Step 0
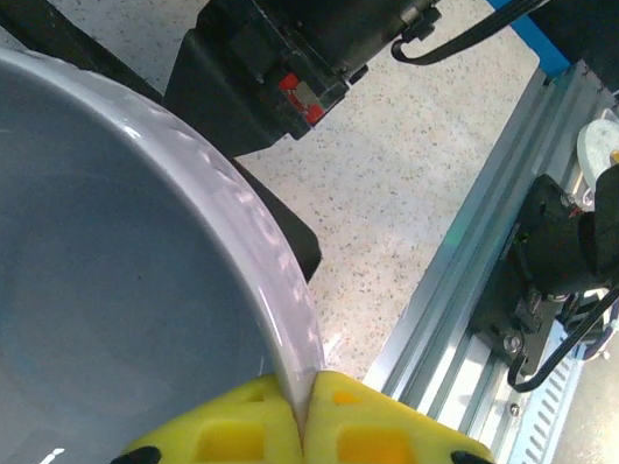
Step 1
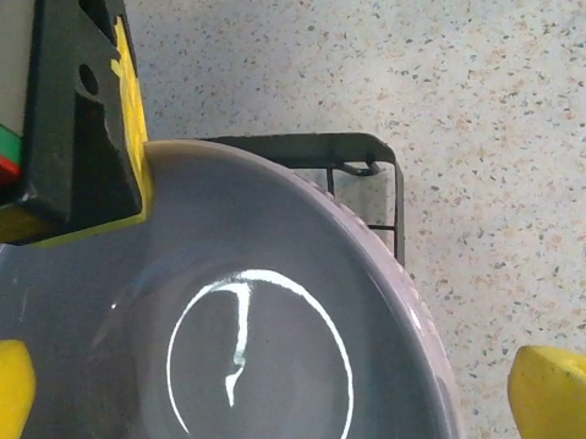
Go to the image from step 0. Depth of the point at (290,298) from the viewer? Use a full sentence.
The distance between the camera and the point at (290,298) comes out to 88mm.
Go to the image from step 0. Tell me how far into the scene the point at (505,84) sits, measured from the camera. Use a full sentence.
The picture puts the point at (505,84) at a depth of 488mm.
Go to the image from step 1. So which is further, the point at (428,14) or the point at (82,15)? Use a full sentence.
Of the point at (428,14) and the point at (82,15), the one with the larger depth is the point at (428,14).
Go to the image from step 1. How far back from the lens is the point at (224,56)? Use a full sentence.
Along the camera's viewing axis, the point at (224,56) is 293mm out.
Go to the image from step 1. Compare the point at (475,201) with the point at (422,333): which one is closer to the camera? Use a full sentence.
Depth-wise, of the point at (475,201) and the point at (422,333), the nearer is the point at (422,333).
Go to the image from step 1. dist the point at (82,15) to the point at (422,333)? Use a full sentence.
distance from the point at (82,15) to the point at (422,333) is roughly 90mm
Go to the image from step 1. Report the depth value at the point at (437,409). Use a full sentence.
The range from the camera to the point at (437,409) is 98mm.
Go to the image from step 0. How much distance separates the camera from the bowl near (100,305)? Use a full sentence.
The distance from the camera to the bowl near (100,305) is 157mm.
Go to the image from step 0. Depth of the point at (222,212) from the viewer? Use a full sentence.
Looking through the camera, the point at (222,212) is about 77mm away.
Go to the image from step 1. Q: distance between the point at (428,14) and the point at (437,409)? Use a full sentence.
The distance of the point at (428,14) from the point at (437,409) is about 225mm.
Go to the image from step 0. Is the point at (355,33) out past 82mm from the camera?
Yes
